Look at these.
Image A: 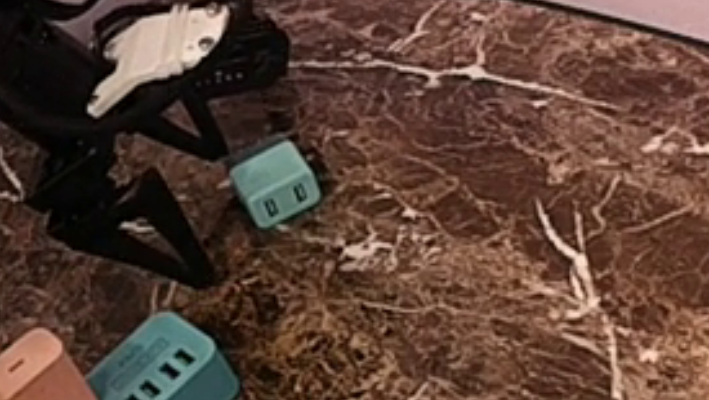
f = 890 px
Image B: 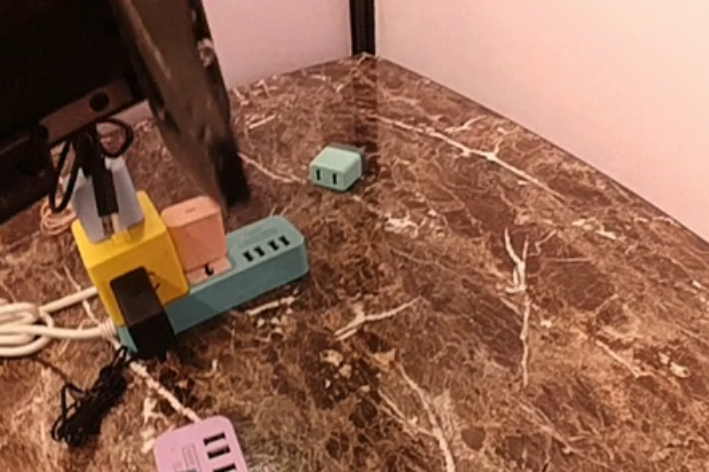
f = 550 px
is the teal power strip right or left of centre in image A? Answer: left
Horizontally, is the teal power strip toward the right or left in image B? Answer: left
